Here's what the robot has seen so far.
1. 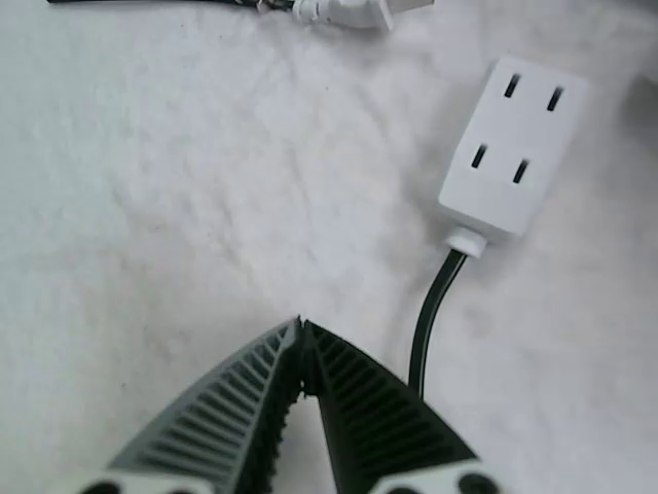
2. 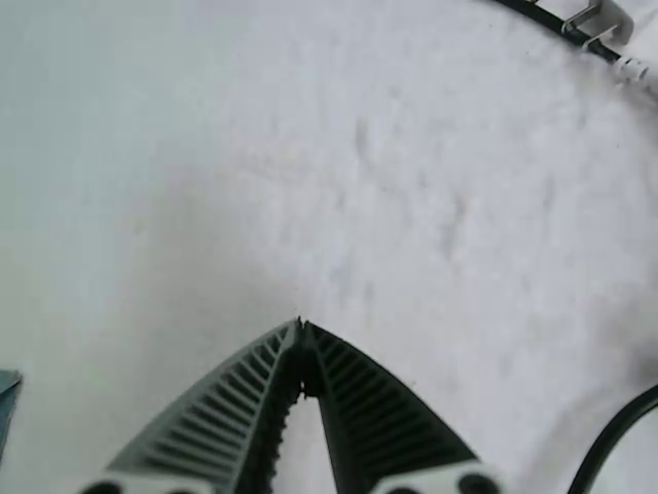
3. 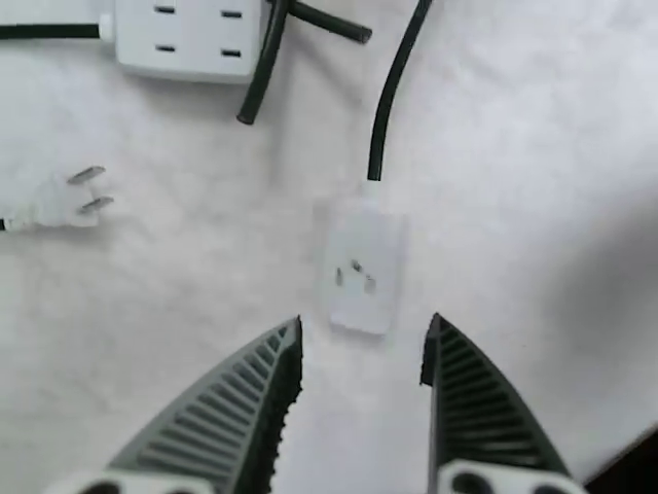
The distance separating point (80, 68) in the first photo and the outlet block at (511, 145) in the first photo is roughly 16.2cm.
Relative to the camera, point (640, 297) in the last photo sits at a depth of 18.5cm.
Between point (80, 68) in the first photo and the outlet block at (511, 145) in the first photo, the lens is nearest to the outlet block at (511, 145) in the first photo.
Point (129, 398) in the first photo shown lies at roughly 16.4cm from the camera.
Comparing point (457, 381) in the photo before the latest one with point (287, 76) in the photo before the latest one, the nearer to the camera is point (457, 381) in the photo before the latest one.
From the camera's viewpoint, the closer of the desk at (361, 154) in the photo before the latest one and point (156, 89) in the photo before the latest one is the desk at (361, 154) in the photo before the latest one.
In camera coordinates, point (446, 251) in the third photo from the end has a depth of 13.9cm.
